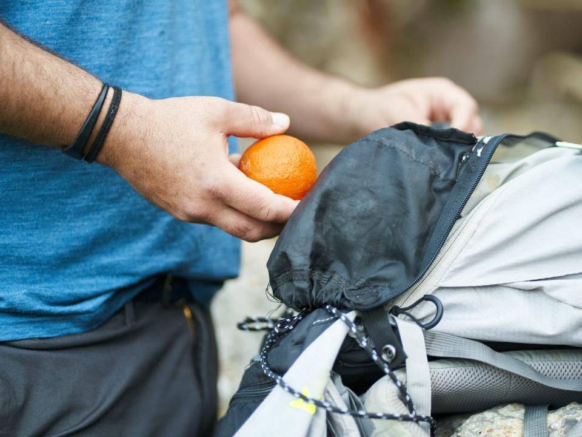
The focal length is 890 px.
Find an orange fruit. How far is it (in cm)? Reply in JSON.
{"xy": [280, 165], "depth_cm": 71.4}
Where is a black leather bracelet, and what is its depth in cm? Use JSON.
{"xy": [86, 127], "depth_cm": 70.1}
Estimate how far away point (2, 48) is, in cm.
67.5
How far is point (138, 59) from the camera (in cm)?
81.5
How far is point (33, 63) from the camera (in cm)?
68.8
